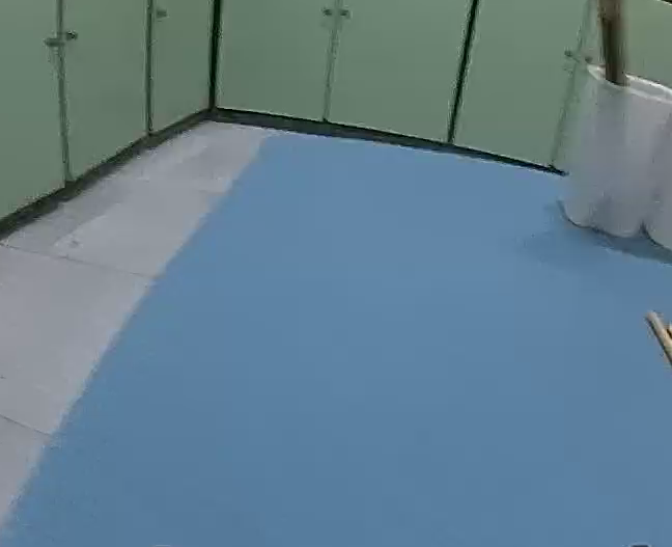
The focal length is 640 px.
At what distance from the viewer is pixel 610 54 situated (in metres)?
0.408

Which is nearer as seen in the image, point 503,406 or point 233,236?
point 503,406

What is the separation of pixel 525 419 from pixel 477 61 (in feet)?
6.512

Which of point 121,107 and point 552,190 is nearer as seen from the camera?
point 552,190

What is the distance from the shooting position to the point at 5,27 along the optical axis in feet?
4.312

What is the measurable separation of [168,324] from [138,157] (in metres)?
1.866

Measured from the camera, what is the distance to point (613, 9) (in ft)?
1.238

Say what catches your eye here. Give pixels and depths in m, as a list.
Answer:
- white plastic utensil holder [659,172]: 0.450 m
- blue-clothed table [399,442]: 0.257 m

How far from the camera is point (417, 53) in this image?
2.105m

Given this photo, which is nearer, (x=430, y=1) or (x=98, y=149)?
(x=98, y=149)

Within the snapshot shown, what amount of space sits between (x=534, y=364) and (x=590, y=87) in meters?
0.257

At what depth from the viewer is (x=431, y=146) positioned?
224.4 cm

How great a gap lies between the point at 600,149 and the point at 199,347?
332 millimetres

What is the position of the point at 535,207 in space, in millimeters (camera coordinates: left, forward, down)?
(-163, 510, -59)

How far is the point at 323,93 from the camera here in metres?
2.283

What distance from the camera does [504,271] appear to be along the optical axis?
40.1 centimetres

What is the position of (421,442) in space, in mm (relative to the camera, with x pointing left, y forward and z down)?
(-36, 258, 70)

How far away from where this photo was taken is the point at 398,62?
2.144 m
